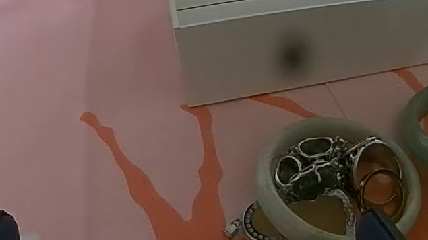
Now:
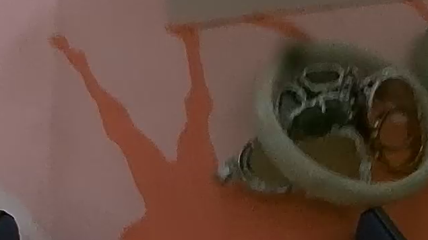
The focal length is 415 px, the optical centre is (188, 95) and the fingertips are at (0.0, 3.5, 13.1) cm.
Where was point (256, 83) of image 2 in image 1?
[258, 155]
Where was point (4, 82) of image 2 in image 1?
[41, 151]
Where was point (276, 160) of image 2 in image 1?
[273, 220]
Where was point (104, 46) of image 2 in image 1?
[130, 121]
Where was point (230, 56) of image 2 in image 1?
[238, 131]
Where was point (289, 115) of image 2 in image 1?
[287, 180]
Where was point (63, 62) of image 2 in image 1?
[94, 136]
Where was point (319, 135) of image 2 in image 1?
[312, 197]
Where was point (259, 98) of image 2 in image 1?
[260, 167]
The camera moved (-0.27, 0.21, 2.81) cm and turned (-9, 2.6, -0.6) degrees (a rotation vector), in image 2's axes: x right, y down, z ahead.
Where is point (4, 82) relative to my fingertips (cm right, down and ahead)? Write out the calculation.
Match in image 1: (41, 151)
Lens distortion: too large to triangulate
Estimated depth ≈ 16.5 cm
Right of the camera ≈ -7.9 cm
Down from the camera ≈ -0.6 cm
Offset = (right, down, depth) − fingertips = (-7.9, -0.6, 16.5) − (0.0, 3.5, 13.1) = (-7.9, -4.1, 3.4) cm
Between the fingers? no
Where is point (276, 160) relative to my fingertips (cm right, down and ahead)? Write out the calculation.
Match in image 1: (273, 220)
Lens distortion: too large to triangulate
Estimated depth ≈ 11.9 cm
Right of the camera = (x − centre x) × depth ÷ focal length = (276 − 188) × 11.9 ÷ 415 = 2.5 cm
Down from the camera = (y − centre y) × depth ÷ focal length = (160 − 95) × 11.9 ÷ 415 = 1.9 cm
Offset = (right, down, depth) − fingertips = (2.5, 1.9, 11.9) − (0.0, 3.5, 13.1) = (2.5, -1.6, -1.2) cm
Between the fingers? no
